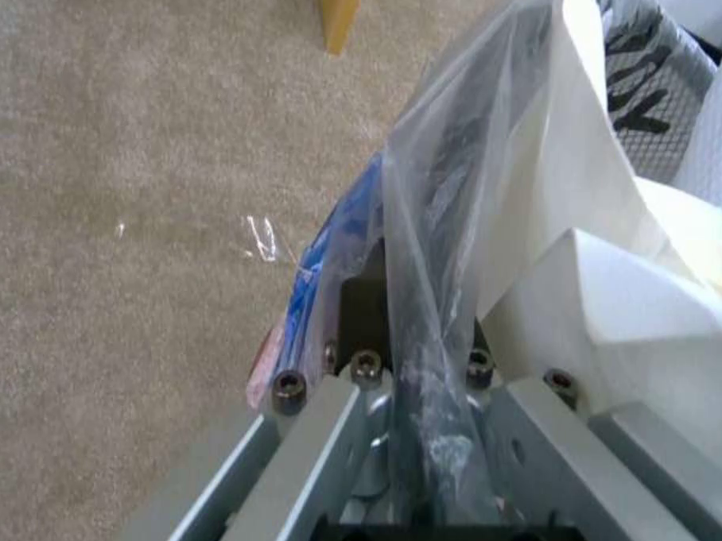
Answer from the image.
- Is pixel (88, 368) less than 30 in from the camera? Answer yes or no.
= yes
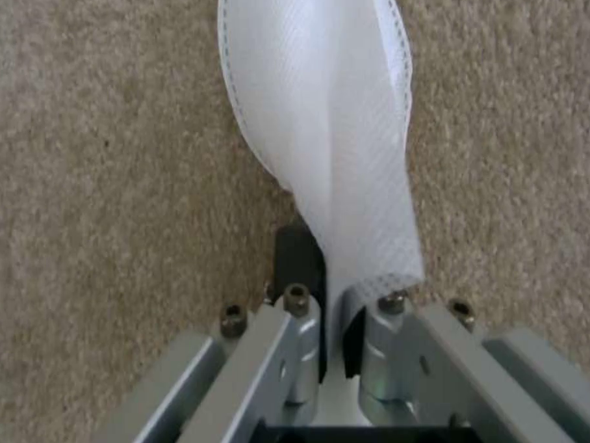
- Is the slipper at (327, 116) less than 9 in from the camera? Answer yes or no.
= yes
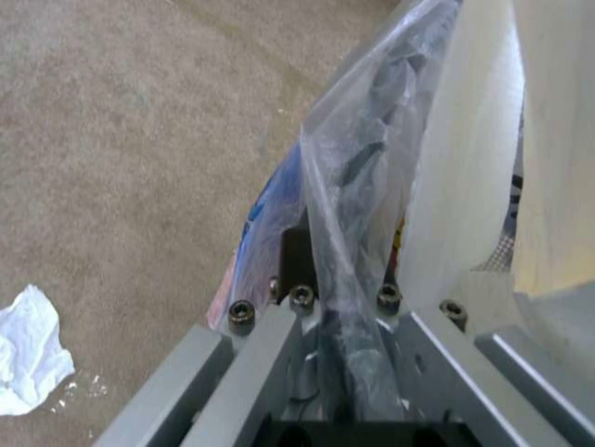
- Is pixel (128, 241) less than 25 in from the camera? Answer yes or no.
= yes
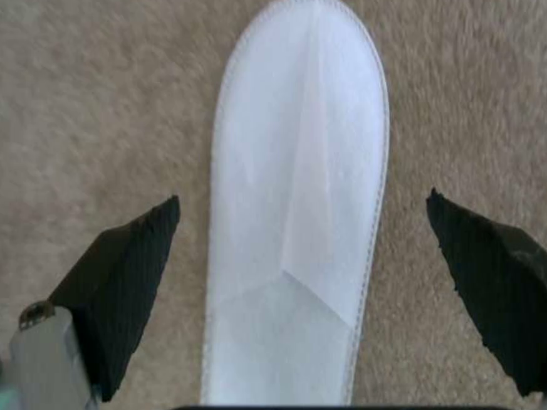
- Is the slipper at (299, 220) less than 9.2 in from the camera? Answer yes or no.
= yes
